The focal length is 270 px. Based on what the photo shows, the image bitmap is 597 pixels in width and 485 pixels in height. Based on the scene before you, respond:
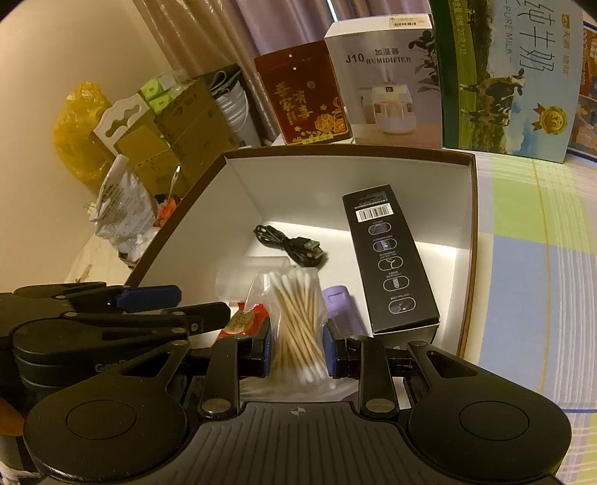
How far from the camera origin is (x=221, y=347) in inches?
3.36

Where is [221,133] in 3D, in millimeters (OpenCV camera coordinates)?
(-341, -558, 1124)

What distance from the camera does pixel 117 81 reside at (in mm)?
1085

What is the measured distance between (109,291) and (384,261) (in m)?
0.203

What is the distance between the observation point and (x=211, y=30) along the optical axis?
3.441 ft

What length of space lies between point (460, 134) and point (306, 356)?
35.7cm

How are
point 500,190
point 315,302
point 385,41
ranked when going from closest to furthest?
point 315,302
point 385,41
point 500,190

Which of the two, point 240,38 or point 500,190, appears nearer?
point 500,190

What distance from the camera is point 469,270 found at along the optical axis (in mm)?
131

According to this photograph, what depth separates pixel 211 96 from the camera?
104.0 cm

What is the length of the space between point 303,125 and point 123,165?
0.727 m

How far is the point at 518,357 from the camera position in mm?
176

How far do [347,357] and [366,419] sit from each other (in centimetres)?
4.2

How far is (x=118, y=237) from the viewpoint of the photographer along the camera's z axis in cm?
84.8

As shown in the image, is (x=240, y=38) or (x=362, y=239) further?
(x=240, y=38)

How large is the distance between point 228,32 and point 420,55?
4.076 ft

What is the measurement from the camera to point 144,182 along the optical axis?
96.0cm

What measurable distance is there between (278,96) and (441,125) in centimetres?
23.5

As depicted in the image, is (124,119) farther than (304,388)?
Yes

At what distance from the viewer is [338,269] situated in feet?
0.945

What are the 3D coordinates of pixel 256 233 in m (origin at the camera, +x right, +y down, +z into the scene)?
(-0.050, -0.030, 0.337)

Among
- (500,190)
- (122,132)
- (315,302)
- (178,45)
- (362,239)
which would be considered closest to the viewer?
(315,302)

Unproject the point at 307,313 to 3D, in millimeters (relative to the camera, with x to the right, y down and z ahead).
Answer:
(5, 28, 138)
